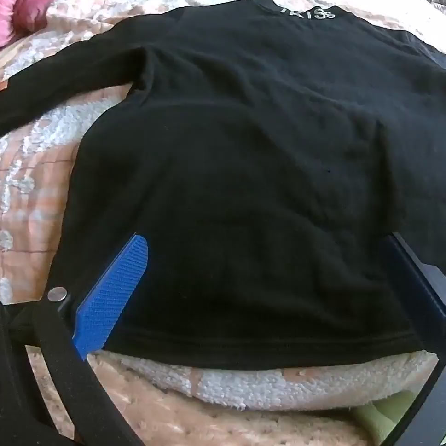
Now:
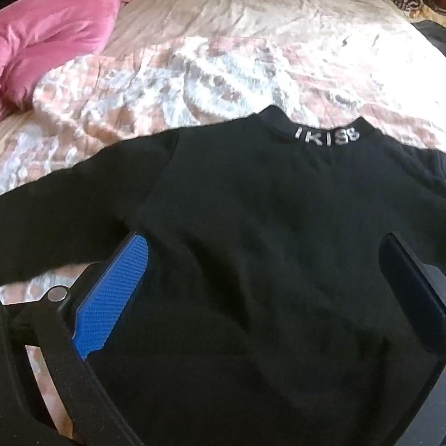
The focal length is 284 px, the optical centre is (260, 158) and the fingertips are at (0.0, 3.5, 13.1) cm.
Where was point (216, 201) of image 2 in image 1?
[217, 41]
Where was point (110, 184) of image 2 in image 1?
[124, 39]
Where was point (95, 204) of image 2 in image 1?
[111, 50]
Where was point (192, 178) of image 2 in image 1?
[196, 30]
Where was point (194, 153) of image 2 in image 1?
[196, 20]
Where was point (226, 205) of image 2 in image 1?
[225, 43]
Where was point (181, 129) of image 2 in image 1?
[186, 7]
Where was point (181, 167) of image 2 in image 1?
[187, 25]
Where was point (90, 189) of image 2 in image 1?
[106, 46]
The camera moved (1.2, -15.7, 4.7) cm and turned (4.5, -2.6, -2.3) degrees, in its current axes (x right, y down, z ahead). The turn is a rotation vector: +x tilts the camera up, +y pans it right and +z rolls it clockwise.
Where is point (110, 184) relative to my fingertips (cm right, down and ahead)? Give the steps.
Same point in image 1: (124, 39)
Lens distortion: too large to triangulate
Depth ~ 26.8 cm
Right of the camera ~ -15.8 cm
Down from the camera ~ 2.8 cm
Offset = (right, down, depth) - fingertips = (-15.8, 2.8, 26.8) - (0.0, 3.5, 13.1) = (-15.8, -0.7, 13.7) cm
If I closed now, would that point be between the fingertips? no
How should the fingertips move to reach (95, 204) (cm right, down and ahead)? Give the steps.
Same point in image 1: (111, 50)
Lens distortion: too large to triangulate
Depth ~ 24.9 cm
Right of the camera ~ -16.7 cm
Down from the camera ~ 4.6 cm
Offset = (right, down, depth) - fingertips = (-16.7, 4.6, 24.9) - (0.0, 3.5, 13.1) = (-16.7, 1.1, 11.8) cm
If I closed now, would that point be between the fingertips? no
